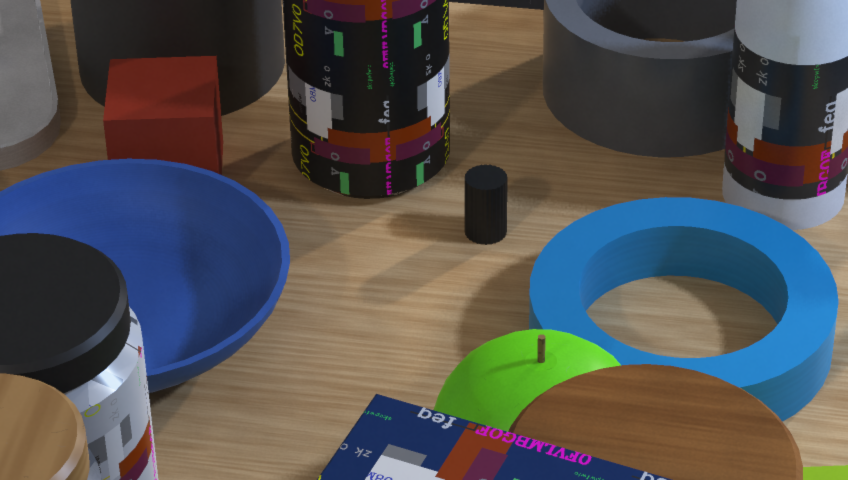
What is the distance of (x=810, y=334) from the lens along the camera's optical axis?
85.4 centimetres

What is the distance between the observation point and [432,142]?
3.120ft

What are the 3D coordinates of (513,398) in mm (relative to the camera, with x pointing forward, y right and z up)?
(770, 29, -51)

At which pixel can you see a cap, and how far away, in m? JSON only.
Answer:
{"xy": [485, 204], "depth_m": 0.924}

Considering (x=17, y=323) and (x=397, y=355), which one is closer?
(x=17, y=323)

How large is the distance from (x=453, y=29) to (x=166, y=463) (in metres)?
0.294

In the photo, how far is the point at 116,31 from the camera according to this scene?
98.2cm

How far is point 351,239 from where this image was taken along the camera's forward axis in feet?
3.084

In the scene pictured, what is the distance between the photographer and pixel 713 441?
0.639 m

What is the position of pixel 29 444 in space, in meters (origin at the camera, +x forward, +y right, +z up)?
(0.647, -0.106, -0.055)

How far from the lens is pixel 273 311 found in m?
0.906

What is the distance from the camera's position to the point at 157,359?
2.883ft

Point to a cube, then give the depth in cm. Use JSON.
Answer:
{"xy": [165, 111], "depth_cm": 93.6}

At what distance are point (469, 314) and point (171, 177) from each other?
0.129 m

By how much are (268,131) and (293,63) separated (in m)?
0.070

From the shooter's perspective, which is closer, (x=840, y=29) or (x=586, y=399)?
(x=586, y=399)

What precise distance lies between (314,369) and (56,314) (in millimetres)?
186

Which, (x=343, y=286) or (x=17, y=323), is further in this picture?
(x=343, y=286)

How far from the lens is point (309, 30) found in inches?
35.95
